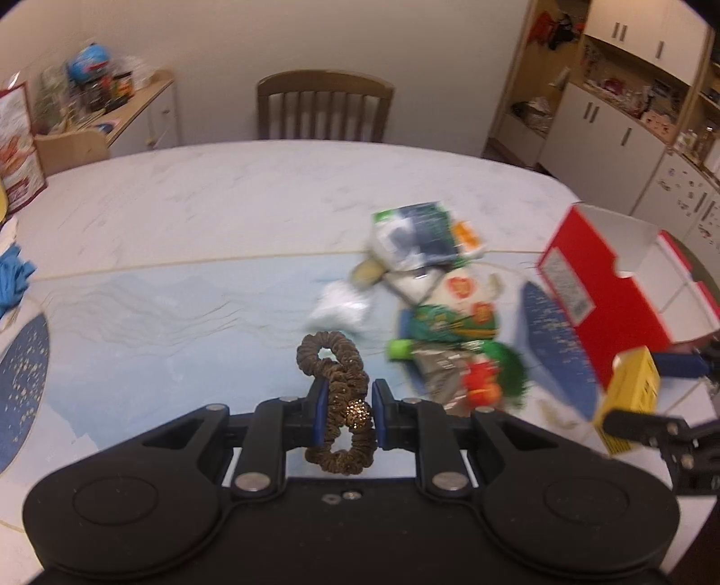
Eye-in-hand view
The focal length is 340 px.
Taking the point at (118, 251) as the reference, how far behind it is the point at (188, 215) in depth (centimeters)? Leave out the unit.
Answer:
5.3
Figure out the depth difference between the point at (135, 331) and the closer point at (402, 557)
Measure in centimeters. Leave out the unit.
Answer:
22.3
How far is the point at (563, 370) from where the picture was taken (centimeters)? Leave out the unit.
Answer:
30.2
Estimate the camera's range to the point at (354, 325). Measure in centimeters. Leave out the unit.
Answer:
28.4
